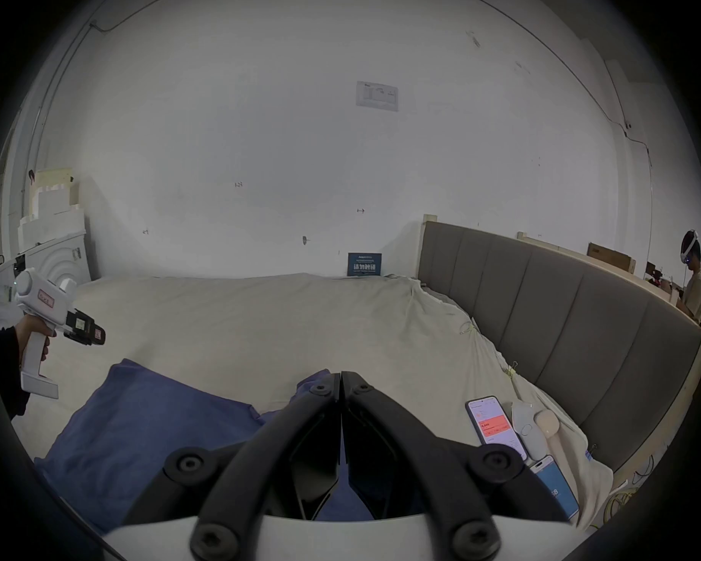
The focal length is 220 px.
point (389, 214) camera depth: 1.06 m
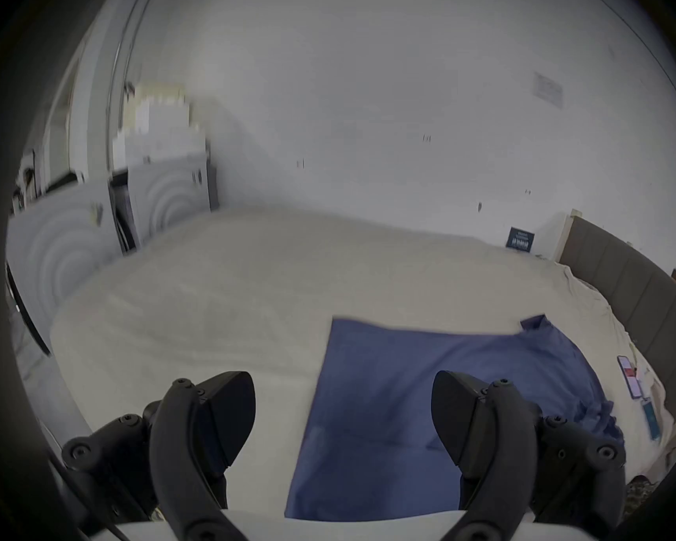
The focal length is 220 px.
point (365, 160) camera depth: 1.03 m
